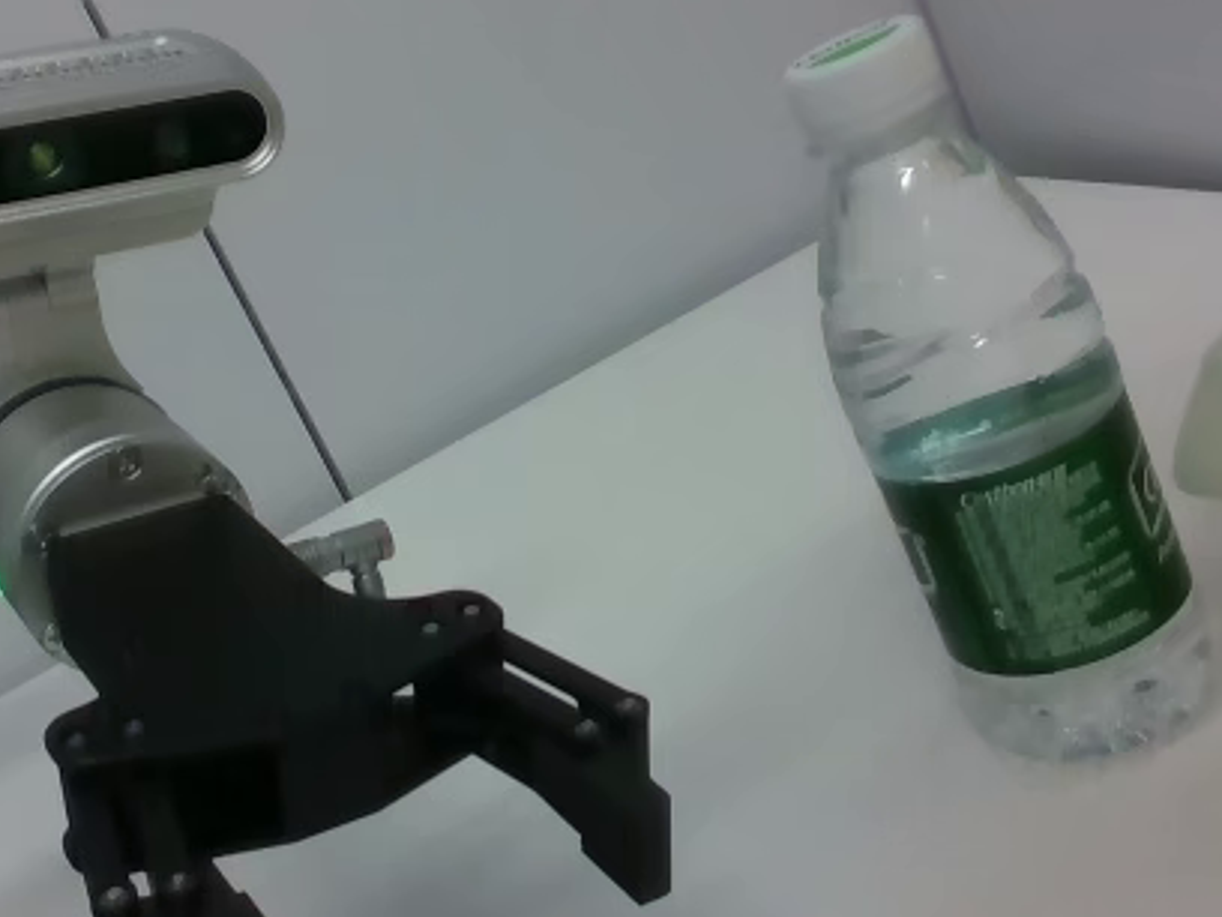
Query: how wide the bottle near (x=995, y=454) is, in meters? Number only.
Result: 0.059
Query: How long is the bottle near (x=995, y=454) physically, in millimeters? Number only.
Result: 178
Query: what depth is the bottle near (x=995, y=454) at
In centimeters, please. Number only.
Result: 40.4
